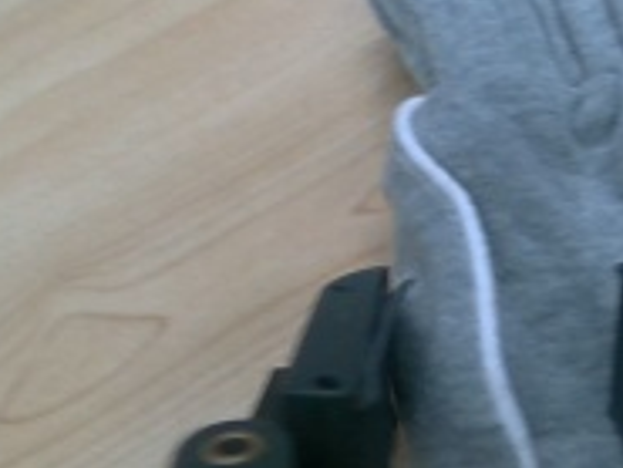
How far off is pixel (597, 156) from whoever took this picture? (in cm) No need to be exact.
10 cm
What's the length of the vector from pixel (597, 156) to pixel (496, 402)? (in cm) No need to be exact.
4 cm
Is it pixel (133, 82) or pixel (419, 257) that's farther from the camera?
pixel (133, 82)
